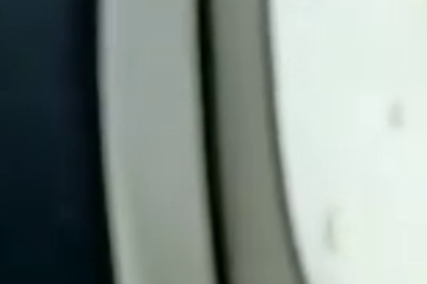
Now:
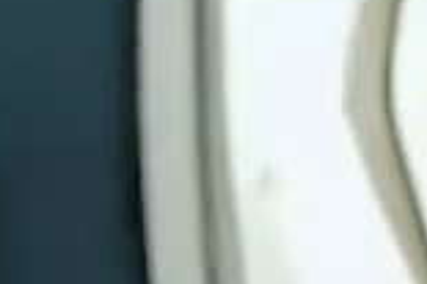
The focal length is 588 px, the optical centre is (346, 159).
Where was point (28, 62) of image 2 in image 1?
out of view
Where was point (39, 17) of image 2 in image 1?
out of view
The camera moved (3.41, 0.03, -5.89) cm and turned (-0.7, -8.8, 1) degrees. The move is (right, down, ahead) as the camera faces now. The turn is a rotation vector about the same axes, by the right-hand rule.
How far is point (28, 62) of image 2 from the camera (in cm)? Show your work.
Same point in image 1: out of view, so can't triangulate
Depth ≈ 16.9 cm
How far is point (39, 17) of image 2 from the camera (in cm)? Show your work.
Same point in image 1: out of view, so can't triangulate
Depth ≈ 17.2 cm
